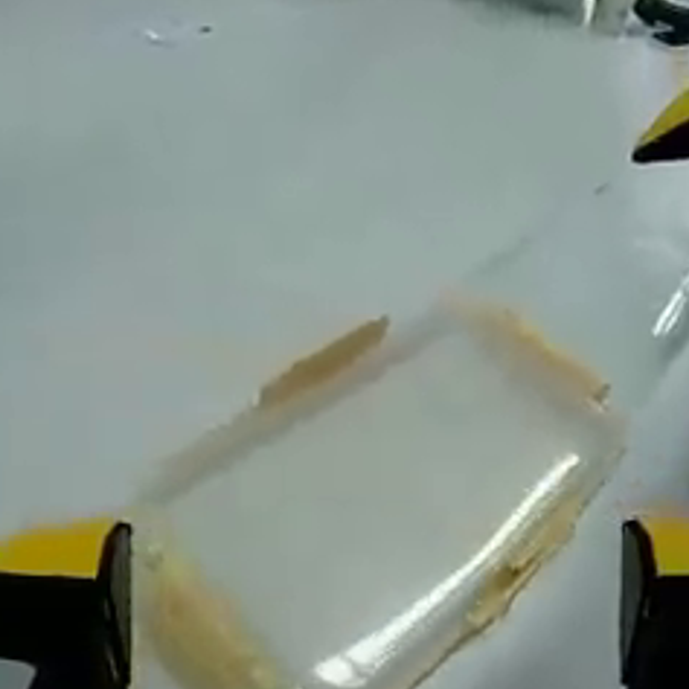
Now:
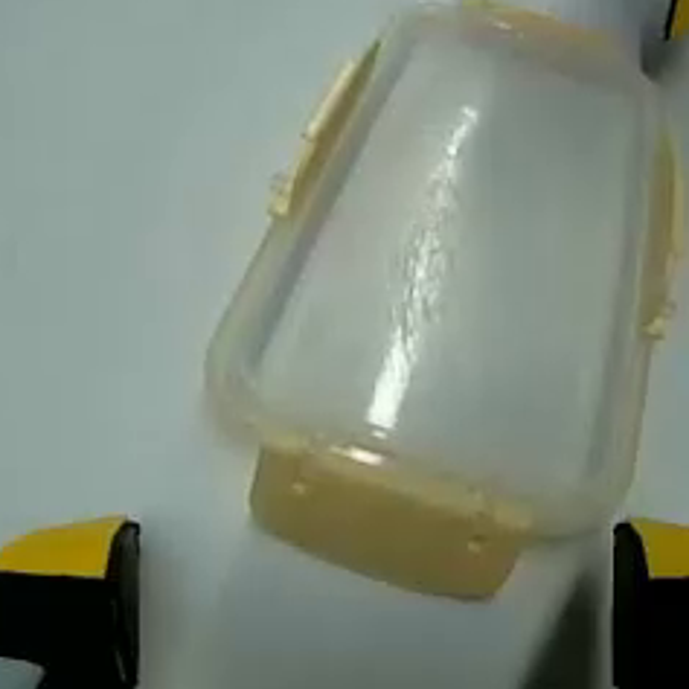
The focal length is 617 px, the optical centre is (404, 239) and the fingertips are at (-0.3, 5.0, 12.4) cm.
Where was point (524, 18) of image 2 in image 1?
[538, 347]
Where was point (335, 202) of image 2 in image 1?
[298, 421]
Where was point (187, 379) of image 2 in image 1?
[125, 483]
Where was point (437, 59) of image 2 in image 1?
[448, 354]
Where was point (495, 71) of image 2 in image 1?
[489, 381]
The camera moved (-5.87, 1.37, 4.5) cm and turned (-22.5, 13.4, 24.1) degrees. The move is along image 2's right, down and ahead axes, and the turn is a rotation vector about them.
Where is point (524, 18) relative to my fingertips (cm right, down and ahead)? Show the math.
In image 1: (538, 347)
Lens distortion: large, but it mostly cancels out here
Without the rotation = (538, 347) rotated by (22.5, -13.4, -24.1) degrees = (376, 74)
Parallax in x = 376 - 524 = -148 px
Pixels from centre = 376 - 404 = -28 px
Depth = (focal length * move right - pixels from centre * move ahead) / parallax = (617 * (-5.87) - (-28) * 4.5) / (-148) = (-3621.79 - (-126)) / (-148) = -3495.79 / (-148) = 23.6 cm
Right of the camera ~ 4.9 cm
Down from the camera ~ -9.0 cm
From the fingertips = (right, down, depth) - fingertips = (4.9, -9.0, 23.6) - (-0.3, 5.0, 12.4) = (5.2, -14.0, 11.2) cm
Between the fingers? no
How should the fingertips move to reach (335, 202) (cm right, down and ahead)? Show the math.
In image 1: (298, 421)
Lens distortion: small
Without the rotation = (298, 421) rotated by (22.5, -13.4, -24.1) degrees = (188, 241)
Parallax in x = 188 - 335 = -147 px
Pixels from centre = 188 - 404 = -216 px
Depth = (focal length * move right - pixels from centre * move ahead) / parallax = (617 * (-5.87) - (-216) * 4.5) / (-147) = (-3621.79 - (-972)) / (-147) = -2649.79 / (-147) = 18.0 cm
Right of the camera = (x - centre x) * depth / focal length = (335 - 404) * 18.0 / 617 = -2.0 cm
Down from the camera = (y - centre y) * depth / focal length = (202 - 239) * 18.0 / 617 = -1.1 cm
From the fingertips = (right, down, depth) - fingertips = (-2.0, -1.1, 18.0) - (-0.3, 5.0, 12.4) = (-1.7, -6.1, 5.6) cm
Between the fingers? no
